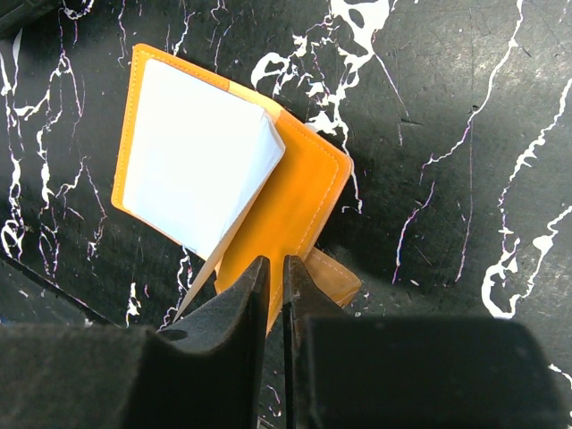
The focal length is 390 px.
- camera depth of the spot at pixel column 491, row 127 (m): 0.16
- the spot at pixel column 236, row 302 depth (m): 0.10
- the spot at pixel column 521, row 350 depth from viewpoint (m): 0.03
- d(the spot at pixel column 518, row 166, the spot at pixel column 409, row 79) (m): 0.06
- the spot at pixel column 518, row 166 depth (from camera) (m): 0.16
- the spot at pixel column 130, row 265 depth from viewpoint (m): 0.27
